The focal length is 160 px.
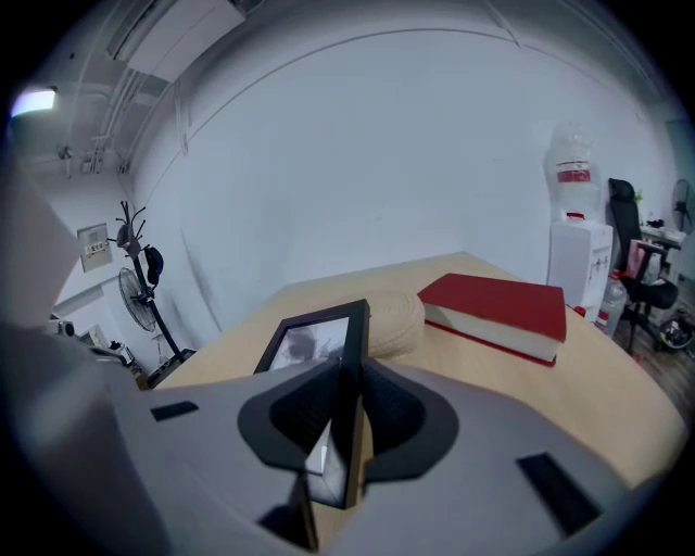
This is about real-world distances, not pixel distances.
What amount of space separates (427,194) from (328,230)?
522 mm

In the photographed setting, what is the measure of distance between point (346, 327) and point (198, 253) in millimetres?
1638

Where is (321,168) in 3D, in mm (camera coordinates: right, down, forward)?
(-147, -557, 736)

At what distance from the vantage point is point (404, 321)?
8.20 inches

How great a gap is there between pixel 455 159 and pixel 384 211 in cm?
43.8

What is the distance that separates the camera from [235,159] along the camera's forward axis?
30.92 inches

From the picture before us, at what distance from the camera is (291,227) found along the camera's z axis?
0.87 meters

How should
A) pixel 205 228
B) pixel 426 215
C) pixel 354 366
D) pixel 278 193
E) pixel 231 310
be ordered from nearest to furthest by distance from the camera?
pixel 354 366 < pixel 426 215 < pixel 278 193 < pixel 205 228 < pixel 231 310

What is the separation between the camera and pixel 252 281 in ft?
3.45

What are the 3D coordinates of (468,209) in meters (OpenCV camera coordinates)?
(0.571, -0.338, 0.663)

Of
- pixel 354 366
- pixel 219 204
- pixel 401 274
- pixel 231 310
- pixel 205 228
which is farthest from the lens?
pixel 231 310

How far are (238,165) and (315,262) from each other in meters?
0.82

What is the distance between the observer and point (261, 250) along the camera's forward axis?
95.5 cm

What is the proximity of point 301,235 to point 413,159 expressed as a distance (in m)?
0.69

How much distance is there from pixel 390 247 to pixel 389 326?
0.65m

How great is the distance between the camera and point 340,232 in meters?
0.83

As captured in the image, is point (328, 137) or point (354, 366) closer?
point (354, 366)

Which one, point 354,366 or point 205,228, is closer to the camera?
point 354,366

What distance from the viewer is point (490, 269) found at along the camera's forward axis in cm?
46.3

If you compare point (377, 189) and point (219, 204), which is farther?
point (219, 204)

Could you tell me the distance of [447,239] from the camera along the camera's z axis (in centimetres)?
73.2

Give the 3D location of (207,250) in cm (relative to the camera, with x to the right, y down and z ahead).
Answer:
(-114.1, -22.6, 105.8)

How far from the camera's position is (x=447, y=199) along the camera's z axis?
671 millimetres
